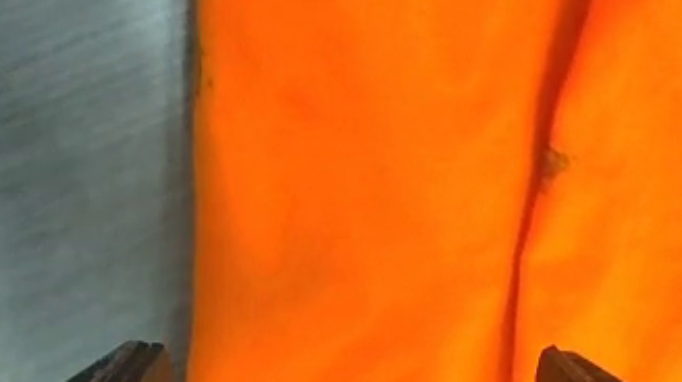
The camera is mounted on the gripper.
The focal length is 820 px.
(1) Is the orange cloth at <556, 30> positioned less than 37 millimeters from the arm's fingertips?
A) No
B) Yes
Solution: A)
